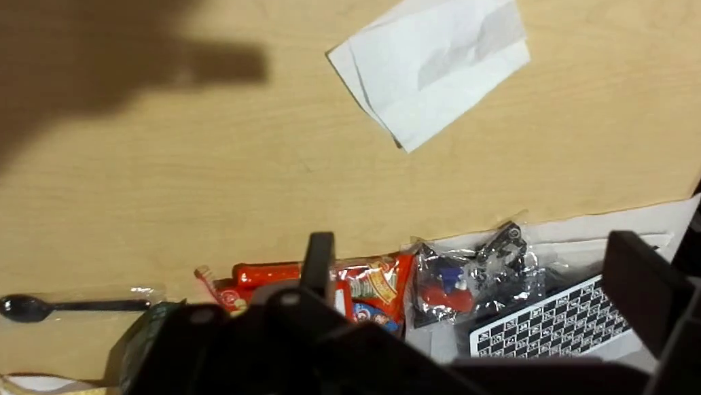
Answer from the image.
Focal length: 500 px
[INFO] viewer distance to the white towel at (x=431, y=58) (cm): 45.5
[INFO] the spot at pixel (x=585, y=328) distance from lens (cm): 71.9
[INFO] measured depth of the black spoon at (x=79, y=306) (cm): 54.0
[INFO] the spot at pixel (x=425, y=366) vs the spot at pixel (x=458, y=74) nearer camera: spot at pixel (x=425, y=366)
[INFO] depth reading for the spot at pixel (x=149, y=115) (cm): 43.6
